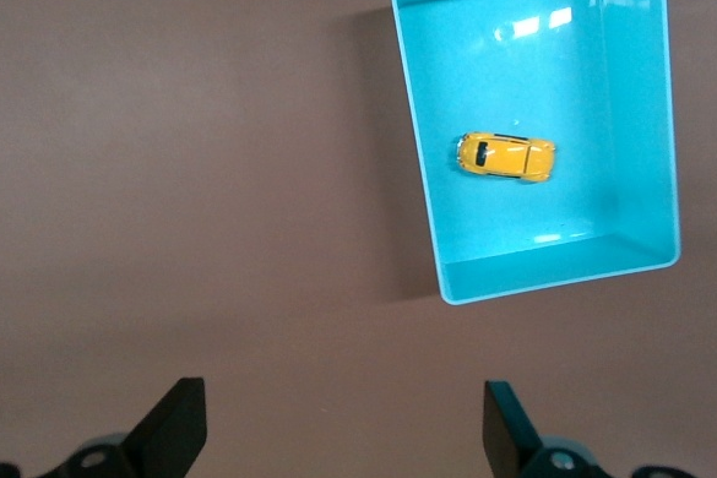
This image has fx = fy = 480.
> What's the distance to the yellow beetle car near (x=495, y=155) from the camera position? Reply in plain English.
The z-distance from the camera to the yellow beetle car near (x=495, y=155) is 520 millimeters.
> How much should the hand move up or down, in its own frame, to line up with the yellow beetle car near (x=495, y=155)? Reply in plain English.
In the eye-in-hand camera, the up/down gap between the gripper's aim and the yellow beetle car near (x=495, y=155) is 88 millimeters up.
> Should the hand be moved left or right to match up with the yellow beetle car near (x=495, y=155)? Reply in plain English.
With respect to the fingers, the yellow beetle car near (x=495, y=155) is located on the right.
